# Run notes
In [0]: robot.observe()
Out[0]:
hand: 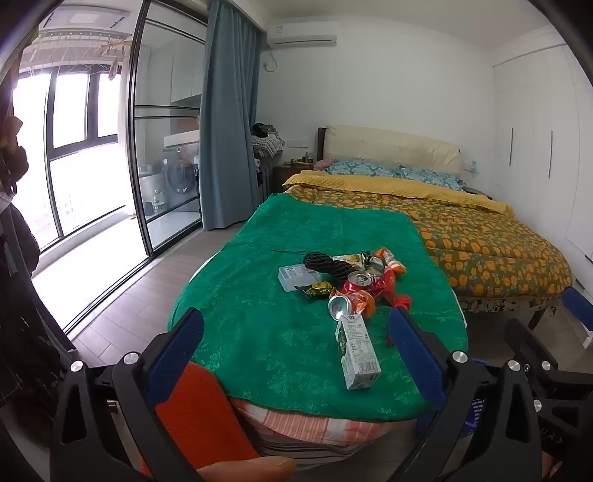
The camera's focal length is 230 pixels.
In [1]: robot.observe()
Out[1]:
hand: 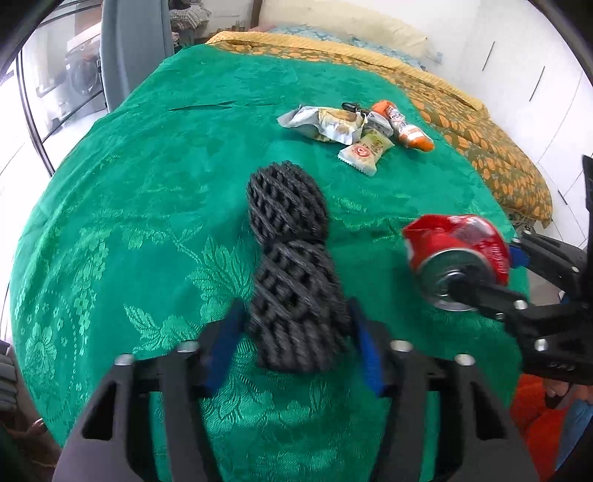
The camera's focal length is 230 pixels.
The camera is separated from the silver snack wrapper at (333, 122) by 0.21 m.
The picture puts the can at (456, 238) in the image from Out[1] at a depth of 0.11 m.
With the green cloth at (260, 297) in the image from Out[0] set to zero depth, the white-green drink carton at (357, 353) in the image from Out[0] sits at -0.19 m.
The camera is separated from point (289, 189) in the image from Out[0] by 1.21 m.
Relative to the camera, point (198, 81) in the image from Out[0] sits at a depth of 2.07 m.
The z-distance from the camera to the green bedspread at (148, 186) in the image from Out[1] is 0.17 m.
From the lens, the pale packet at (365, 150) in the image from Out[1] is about 0.21 m away.
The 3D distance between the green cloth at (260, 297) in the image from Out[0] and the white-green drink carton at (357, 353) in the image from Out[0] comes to 0.26 m.
